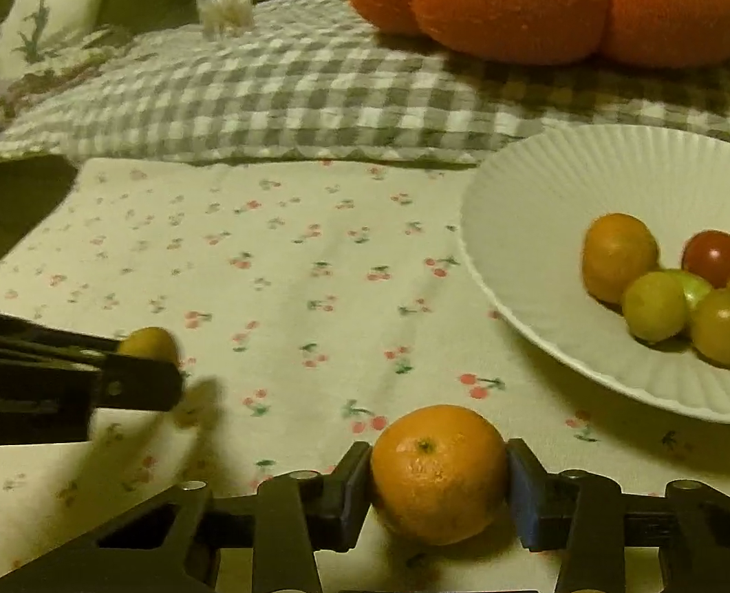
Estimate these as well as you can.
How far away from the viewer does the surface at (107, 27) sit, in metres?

It's about 0.914 m away.

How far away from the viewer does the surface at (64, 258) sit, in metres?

It's about 0.354 m away.

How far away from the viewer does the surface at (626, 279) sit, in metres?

It's about 0.184 m away.

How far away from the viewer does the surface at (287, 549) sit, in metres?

It's about 0.071 m away.

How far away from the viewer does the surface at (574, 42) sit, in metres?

It's about 0.278 m away.

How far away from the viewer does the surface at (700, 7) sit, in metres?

It's about 0.236 m away.

